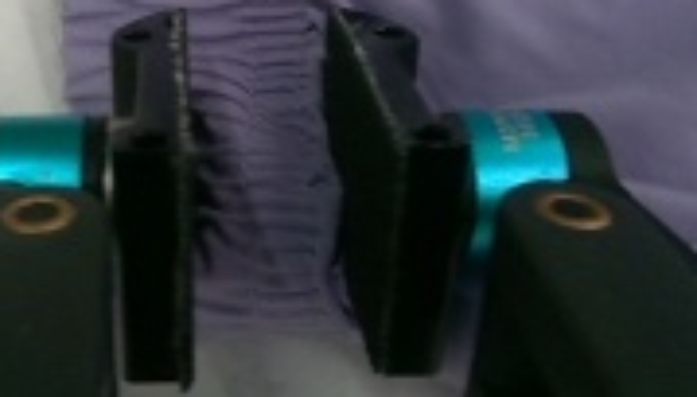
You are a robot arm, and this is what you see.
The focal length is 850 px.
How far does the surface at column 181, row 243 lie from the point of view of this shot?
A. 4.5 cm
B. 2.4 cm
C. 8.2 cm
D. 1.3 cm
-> C
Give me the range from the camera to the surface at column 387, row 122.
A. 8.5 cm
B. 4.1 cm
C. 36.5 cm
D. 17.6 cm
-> A
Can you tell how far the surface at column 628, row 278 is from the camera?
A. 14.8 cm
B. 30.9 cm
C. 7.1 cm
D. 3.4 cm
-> C
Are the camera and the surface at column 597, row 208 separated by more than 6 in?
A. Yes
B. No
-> B
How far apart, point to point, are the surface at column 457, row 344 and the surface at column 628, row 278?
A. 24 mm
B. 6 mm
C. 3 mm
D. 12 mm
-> A
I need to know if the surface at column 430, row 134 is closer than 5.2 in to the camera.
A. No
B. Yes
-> B
